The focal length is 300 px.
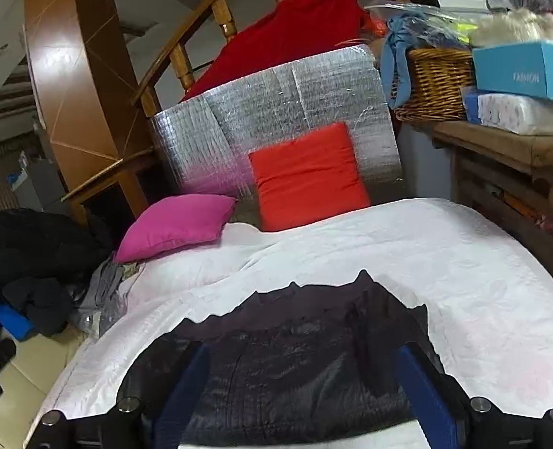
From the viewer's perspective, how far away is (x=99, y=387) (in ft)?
1.75

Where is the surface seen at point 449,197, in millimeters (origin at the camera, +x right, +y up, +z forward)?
(779, 147, 1185)

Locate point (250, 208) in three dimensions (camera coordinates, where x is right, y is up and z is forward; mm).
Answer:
(-116, 74, 1330)

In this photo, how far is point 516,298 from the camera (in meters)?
0.38

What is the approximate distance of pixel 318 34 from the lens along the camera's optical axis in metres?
1.00

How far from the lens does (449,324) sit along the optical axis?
0.40 m

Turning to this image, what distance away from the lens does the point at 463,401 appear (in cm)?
6.2

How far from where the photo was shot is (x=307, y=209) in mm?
1034

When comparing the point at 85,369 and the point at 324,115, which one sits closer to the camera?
the point at 85,369

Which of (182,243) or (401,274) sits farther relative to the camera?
(182,243)

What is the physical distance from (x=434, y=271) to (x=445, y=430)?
1.814 ft

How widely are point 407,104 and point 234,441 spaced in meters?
0.90

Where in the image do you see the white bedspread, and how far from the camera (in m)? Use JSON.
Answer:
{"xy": [489, 270], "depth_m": 0.472}

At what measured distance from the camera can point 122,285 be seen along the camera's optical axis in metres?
0.92

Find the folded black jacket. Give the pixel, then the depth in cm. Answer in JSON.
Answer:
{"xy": [282, 372], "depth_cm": 35.5}

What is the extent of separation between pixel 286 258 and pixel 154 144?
91.2cm

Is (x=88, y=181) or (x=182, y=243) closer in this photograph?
(x=182, y=243)

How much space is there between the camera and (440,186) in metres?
1.18

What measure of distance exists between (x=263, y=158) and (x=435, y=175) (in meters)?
0.74
